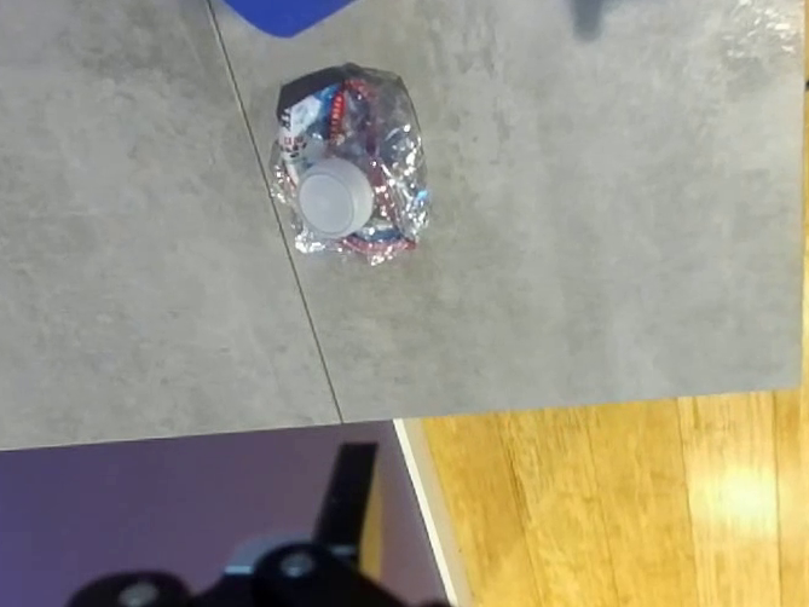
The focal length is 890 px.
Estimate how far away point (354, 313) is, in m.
0.42
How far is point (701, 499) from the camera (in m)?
1.50
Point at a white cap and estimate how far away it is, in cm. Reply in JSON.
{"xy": [336, 188], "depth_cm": 33.4}
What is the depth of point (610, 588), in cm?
165.6
